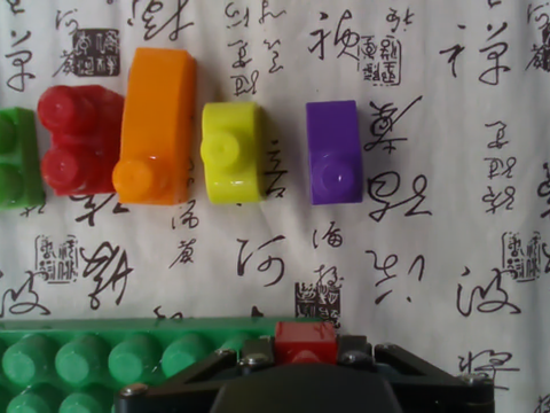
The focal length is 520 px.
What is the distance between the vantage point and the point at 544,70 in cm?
31.6

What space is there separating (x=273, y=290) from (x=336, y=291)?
41 mm

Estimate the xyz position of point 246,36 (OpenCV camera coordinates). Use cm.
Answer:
(-1.8, -10.9, 33.2)

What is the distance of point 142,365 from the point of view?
0.306 meters

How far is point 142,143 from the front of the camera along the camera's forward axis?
302 mm

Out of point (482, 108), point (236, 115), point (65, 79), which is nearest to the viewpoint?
point (236, 115)

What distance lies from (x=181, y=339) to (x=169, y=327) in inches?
0.61

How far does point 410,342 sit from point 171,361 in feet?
0.492

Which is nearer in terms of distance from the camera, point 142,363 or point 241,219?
point 142,363

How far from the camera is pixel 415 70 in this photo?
0.325 metres

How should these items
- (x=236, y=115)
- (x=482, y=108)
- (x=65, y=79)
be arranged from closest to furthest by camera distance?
(x=236, y=115)
(x=482, y=108)
(x=65, y=79)

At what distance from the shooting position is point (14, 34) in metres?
0.343

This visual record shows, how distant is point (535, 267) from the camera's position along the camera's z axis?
1.061 ft

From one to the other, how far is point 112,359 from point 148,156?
0.390 feet

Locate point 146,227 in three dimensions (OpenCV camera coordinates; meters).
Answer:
(-0.083, 0.014, 0.343)

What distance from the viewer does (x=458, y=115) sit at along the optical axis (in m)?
0.323

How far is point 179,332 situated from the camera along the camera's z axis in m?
0.319

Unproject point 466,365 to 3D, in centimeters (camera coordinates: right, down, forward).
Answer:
(12.5, 10.3, 33.0)

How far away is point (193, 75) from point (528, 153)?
21.8cm

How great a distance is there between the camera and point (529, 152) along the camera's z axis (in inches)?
12.59

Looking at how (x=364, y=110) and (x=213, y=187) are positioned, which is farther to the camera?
(x=364, y=110)

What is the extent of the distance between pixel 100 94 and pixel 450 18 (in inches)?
8.61

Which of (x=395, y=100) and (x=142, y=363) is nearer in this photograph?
(x=142, y=363)
